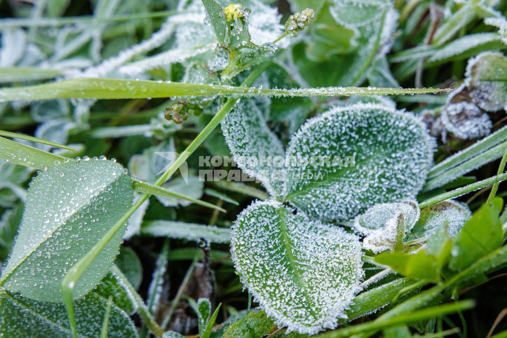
| estimated depth of the green plant stem at pixel x=180, y=291 | 8 cm. |
| depth at the blade of grass at pixel x=168, y=193 | 6 cm. |
| line length the blade of grass at pixel x=168, y=193 to the green plant stem at pixel x=180, y=291 | 2 cm. |
| measured depth of the spot at x=136, y=26 | 10 cm. |
| the spot at x=360, y=26 depth value | 8 cm. |
| camera depth of the spot at x=264, y=221 | 6 cm. |
| the spot at x=185, y=9 depth value | 8 cm. |
